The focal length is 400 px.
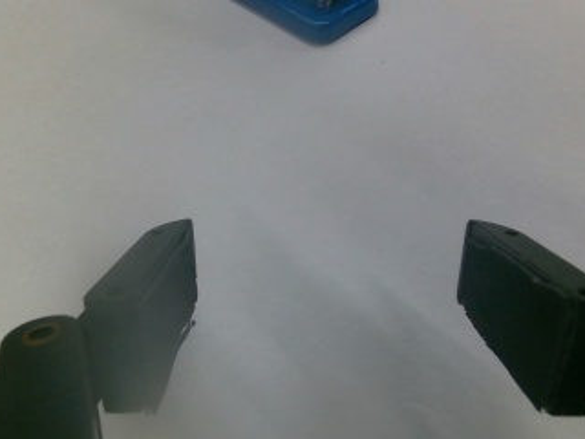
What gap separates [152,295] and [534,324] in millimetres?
69

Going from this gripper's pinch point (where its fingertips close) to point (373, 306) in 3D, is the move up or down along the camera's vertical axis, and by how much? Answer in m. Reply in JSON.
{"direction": "down", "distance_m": 0.022}

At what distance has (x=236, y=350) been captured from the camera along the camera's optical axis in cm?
12.4

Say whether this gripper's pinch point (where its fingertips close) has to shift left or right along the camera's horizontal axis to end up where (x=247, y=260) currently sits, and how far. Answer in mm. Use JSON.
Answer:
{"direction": "left", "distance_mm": 24}

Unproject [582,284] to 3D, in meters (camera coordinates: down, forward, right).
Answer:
(0.011, 0.067, 0.049)

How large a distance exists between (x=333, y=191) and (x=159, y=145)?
0.075 meters

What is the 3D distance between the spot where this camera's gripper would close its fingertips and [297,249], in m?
0.030

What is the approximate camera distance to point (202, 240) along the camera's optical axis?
0.471 feet

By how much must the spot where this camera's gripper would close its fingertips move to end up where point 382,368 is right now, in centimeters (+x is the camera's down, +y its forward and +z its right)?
(3.9, 0.8, 1.9)

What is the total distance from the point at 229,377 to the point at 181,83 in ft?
0.437

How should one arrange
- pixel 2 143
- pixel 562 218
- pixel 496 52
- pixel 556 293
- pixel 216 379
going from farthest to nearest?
pixel 496 52
pixel 2 143
pixel 562 218
pixel 216 379
pixel 556 293

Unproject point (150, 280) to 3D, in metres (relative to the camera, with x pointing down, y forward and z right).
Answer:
(0.011, 0.071, -0.025)

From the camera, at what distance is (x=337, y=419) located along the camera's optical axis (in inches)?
4.47

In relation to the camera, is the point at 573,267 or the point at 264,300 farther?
the point at 264,300

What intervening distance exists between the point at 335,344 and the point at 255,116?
10.2 centimetres

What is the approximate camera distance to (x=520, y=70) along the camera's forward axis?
18.5cm

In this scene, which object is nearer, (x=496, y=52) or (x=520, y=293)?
(x=520, y=293)

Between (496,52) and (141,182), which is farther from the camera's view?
(496,52)

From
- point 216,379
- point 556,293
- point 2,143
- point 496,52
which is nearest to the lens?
point 556,293

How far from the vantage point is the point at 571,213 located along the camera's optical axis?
5.76 inches

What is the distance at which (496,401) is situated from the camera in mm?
115

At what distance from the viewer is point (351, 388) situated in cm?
11.8

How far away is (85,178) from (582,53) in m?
0.234

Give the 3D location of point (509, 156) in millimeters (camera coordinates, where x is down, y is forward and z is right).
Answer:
(-25, 160, 88)

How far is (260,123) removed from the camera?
172 millimetres

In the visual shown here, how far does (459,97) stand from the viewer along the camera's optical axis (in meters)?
0.177

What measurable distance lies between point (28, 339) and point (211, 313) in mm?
71
